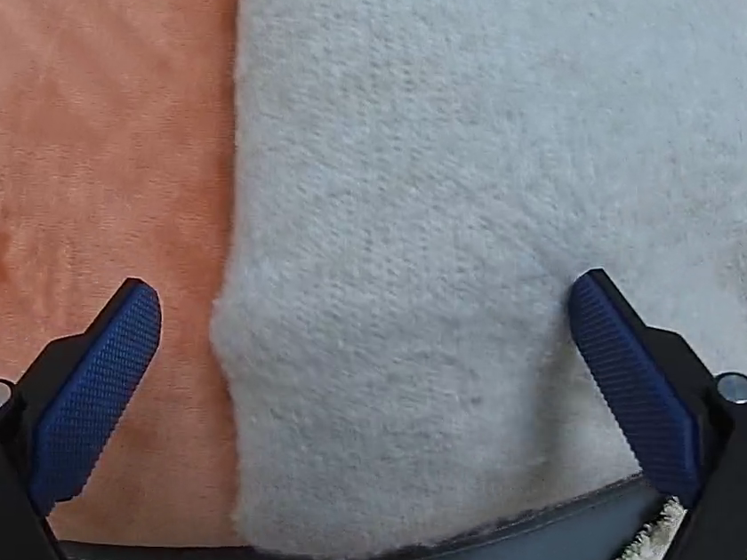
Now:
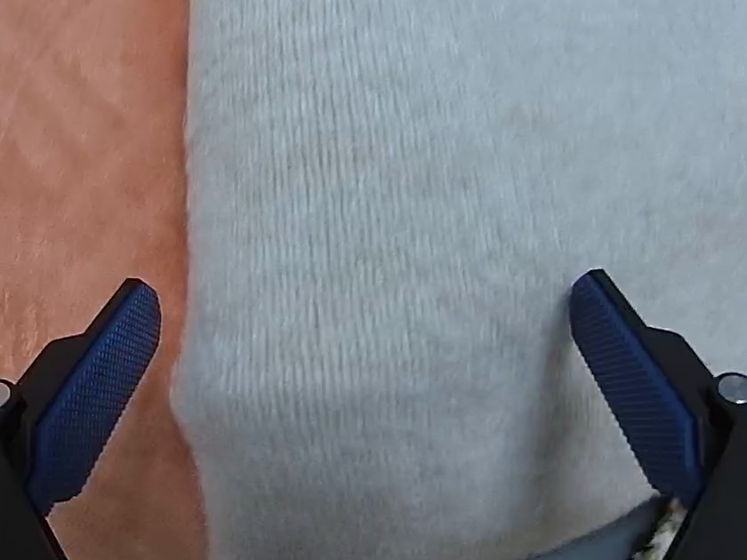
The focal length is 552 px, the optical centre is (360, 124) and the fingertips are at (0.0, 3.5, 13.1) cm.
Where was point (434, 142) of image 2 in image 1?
[482, 74]
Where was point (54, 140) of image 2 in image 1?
[97, 81]
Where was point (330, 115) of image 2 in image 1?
[383, 45]
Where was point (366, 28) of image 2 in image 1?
out of view
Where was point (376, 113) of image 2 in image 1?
[428, 44]
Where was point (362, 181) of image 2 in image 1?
[414, 107]
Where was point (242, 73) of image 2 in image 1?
[297, 9]
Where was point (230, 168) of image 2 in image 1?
[284, 98]
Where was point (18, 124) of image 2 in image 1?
[59, 66]
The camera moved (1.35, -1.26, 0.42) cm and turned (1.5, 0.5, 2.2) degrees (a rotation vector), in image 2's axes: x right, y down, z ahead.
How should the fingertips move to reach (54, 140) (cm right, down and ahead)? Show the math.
Same point in image 1: (97, 81)
Lens distortion: too large to triangulate
Depth ~ 17.7 cm
Right of the camera ~ -11.0 cm
Down from the camera ~ 0.5 cm
From the fingertips = (right, down, depth) - fingertips = (-11.0, 0.5, 17.7) - (0.0, 3.5, 13.1) = (-11.0, -3.0, 4.6) cm
Is that point where the fingertips would close? no
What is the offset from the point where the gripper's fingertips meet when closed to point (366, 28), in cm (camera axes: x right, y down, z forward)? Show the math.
Same point in image 1: out of view, so can't triangulate
Depth ~ 15.4 cm
Right of the camera = (x - centre x) * depth / focal length = (366 - 360) * 15.4 / 552 = 0.2 cm
Down from the camera = (y - centre y) * depth / focal length = (28 - 124) * 15.4 / 552 = -2.7 cm
From the fingertips = (right, down, depth) - fingertips = (0.2, -2.7, 15.4) - (0.0, 3.5, 13.1) = (0.2, -6.2, 2.3) cm
Is that point where the fingertips would close? no
